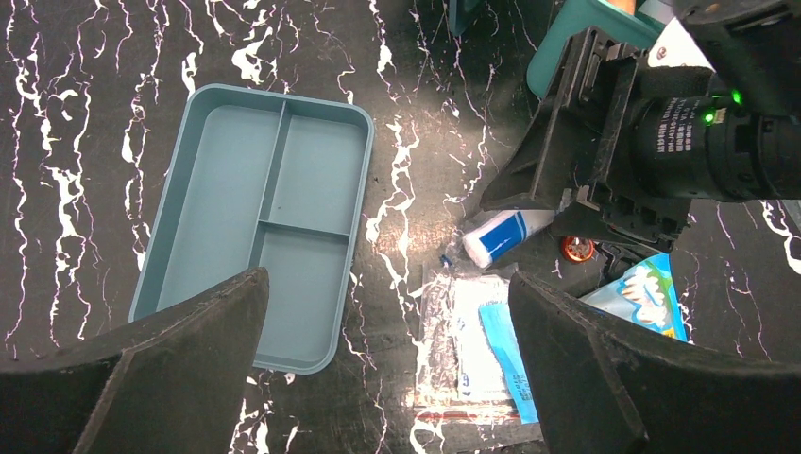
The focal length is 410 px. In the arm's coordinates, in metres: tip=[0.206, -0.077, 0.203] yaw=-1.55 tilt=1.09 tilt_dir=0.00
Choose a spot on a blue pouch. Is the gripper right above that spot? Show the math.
Blue pouch: pixel (496, 319)
Spot straight below the gripper: (380, 300)
Offset right in the picture ≈ 0.088 m
Offset up in the picture ≈ -0.014 m
Picture right, in the arm's axes = (cos(yaw), sin(yaw)) = (cos(-1.55), sin(-1.55)) = (0.021, -1.000)
Picture up, in the arm's axes = (-sin(yaw), cos(yaw)) = (1.000, 0.021)
Move = offset right · picture right + offset up · picture up = 0.088 · (0.021, -1.000) + (-0.014) · (1.000, 0.021) = (-0.012, -0.088) m
Target = tip + move = (0.206, -0.077) + (-0.012, -0.088) = (0.194, -0.165) m
Length of the move = √((-0.012)² + (-0.088)²) = 0.089 m
Lined up (within 0.02 m)? 0.089 ≥ 0.02, so no
